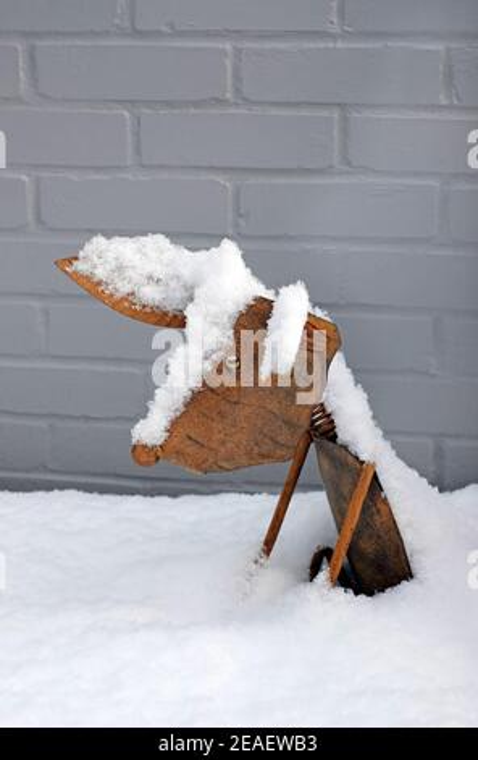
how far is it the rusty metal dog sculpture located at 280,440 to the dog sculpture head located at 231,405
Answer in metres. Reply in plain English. Close to 0.06 metres.
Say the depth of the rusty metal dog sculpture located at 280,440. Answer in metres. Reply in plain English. The camera is 1.55 metres from the rusty metal dog sculpture located at 280,440.
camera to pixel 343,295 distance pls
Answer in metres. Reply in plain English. Estimated at 1.97 metres.
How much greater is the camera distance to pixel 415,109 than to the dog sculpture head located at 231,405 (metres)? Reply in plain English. Roughly 0.38 metres.
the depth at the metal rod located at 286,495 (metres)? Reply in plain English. That's 1.72 metres.
